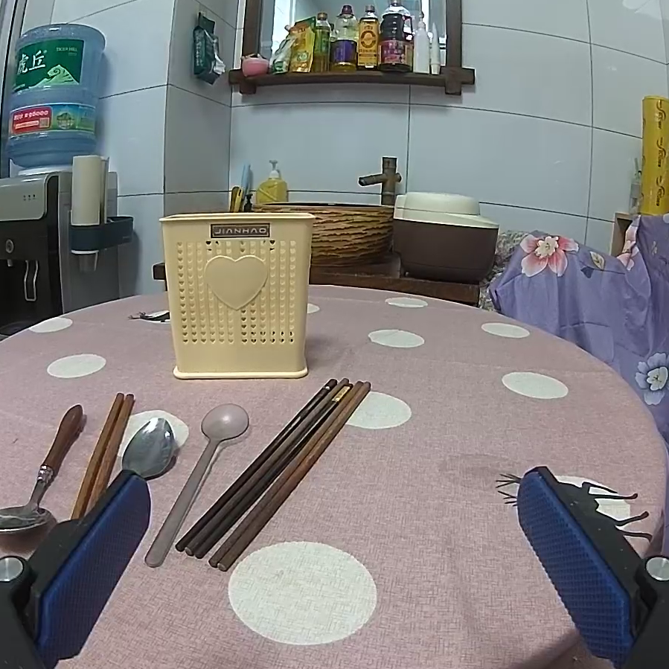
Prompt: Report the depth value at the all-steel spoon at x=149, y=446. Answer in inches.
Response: 11.3

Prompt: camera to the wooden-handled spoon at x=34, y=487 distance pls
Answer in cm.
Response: 24.2

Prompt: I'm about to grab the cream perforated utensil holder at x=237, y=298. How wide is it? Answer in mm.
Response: 130

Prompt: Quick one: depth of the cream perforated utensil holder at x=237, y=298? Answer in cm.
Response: 41.2

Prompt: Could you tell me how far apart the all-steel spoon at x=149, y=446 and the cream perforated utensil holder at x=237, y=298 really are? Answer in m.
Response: 0.172

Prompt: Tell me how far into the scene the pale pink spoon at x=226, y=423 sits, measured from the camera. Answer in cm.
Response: 32.9

